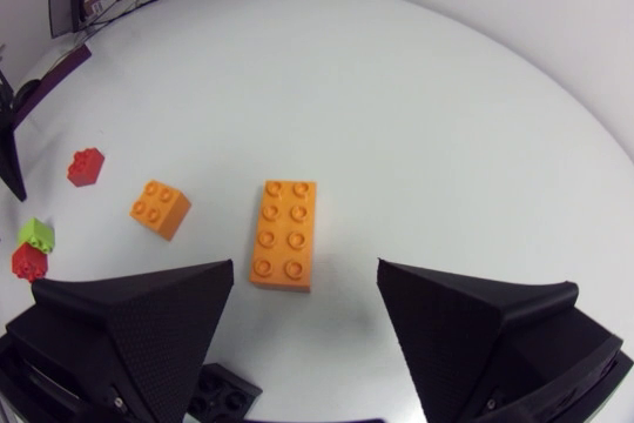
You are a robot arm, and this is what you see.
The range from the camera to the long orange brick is 14 centimeters.
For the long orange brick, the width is 3 centimeters.
